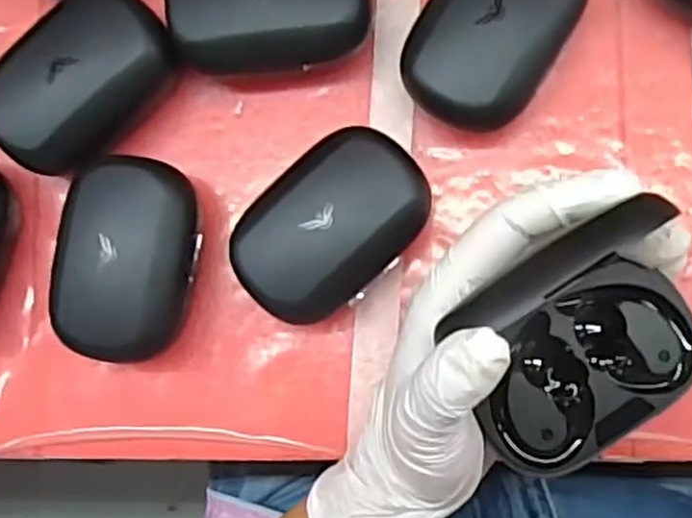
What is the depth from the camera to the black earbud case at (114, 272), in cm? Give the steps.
Edges: (124, 156), (124, 363)
Real span parallel to the image plane ~ 9.0 cm
Span in pixels = 363 - 156 = 207 px
Focal length ~ 760 px
Distance = focal length * real span / span in pixels = 760 * 9.0 / 207 = 33.0 cm
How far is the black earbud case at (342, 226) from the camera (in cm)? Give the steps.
Edges: (251, 297), (406, 151)
Real span parallel to the image plane ~ 9.0 cm
Span in pixels = sqrt((406 - 251)**2 + (297 - 151)**2) = 213 px
Distance = focal length * real span / span in pixels = 760 * 9.0 / 213 = 32.1 cm
